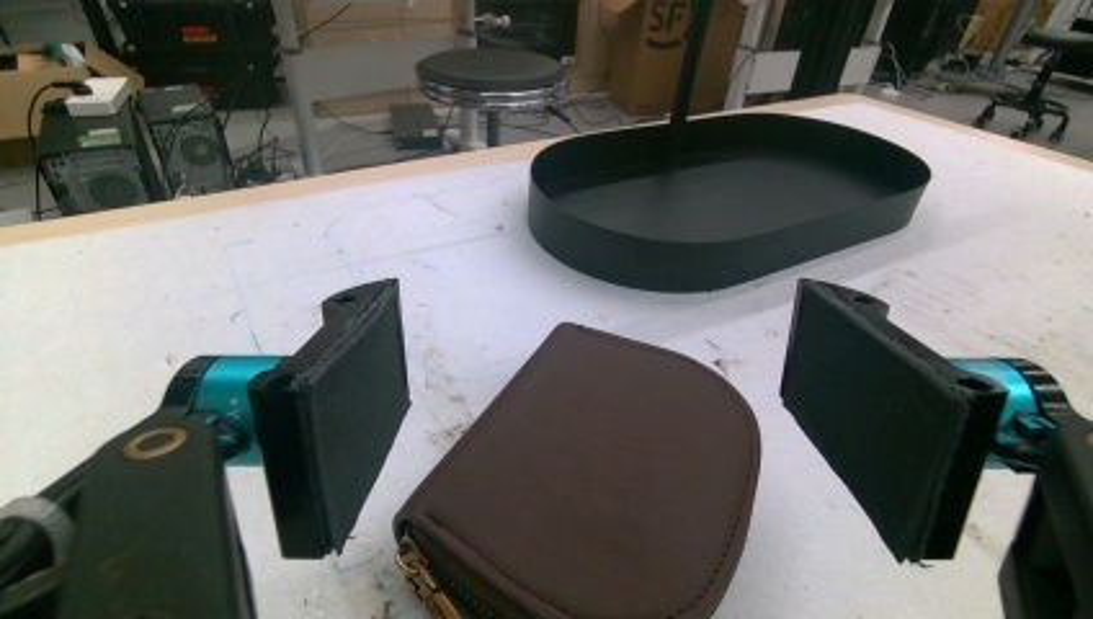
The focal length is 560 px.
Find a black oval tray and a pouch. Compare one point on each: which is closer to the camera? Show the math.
Black oval tray: at (733, 192), depth ≈ 40.1 cm
Pouch: at (594, 483), depth ≈ 15.8 cm
Comparison: 15.8 < 40.1
Answer: pouch
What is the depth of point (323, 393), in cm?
7.5
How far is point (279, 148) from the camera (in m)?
1.867
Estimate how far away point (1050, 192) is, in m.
0.446
